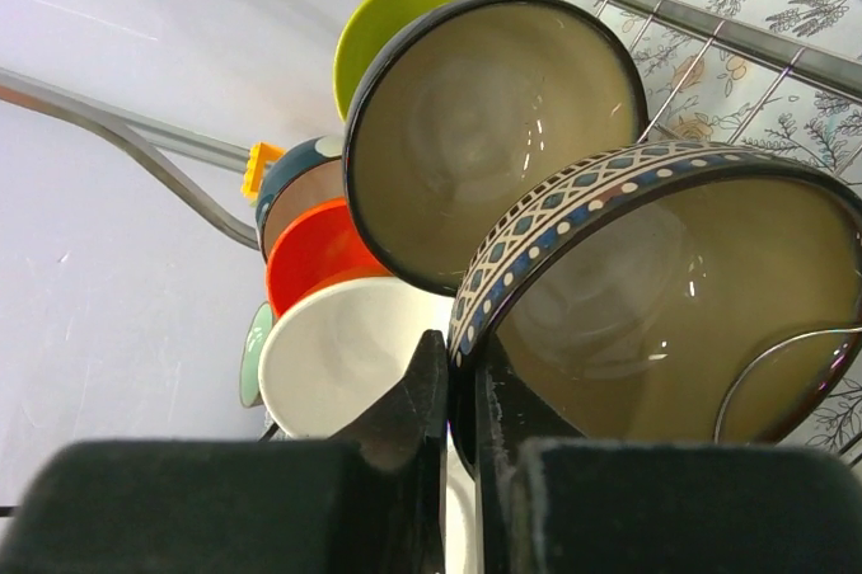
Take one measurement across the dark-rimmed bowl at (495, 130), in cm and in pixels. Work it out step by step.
Physical size ≈ 11.8 cm
Opposite edges: (354, 222), (597, 19)
Apparent size = √((597 − 354)² + (222 − 19)²) = 317 px
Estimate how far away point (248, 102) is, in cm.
66.3
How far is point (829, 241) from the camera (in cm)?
13.6
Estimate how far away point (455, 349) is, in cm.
12.2
